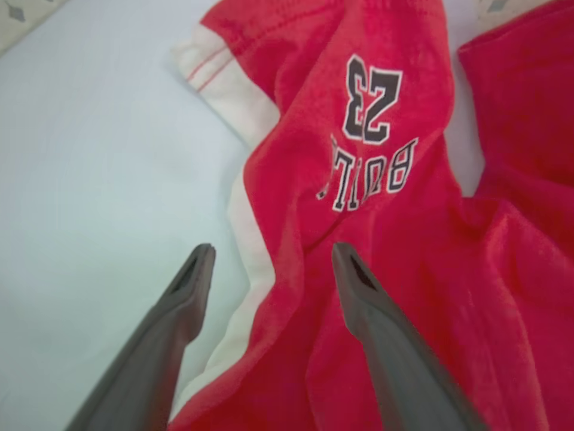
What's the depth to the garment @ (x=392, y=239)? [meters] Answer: Roughly 0.135 m.
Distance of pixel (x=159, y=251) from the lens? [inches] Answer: Roughly 4.9 in.
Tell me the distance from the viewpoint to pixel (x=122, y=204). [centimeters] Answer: Roughly 11.6 cm.
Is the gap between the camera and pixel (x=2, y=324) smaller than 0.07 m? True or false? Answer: False.
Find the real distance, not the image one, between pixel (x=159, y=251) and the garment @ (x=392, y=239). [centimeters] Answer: Roughly 10.4 cm.
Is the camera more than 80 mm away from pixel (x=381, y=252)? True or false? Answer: True.
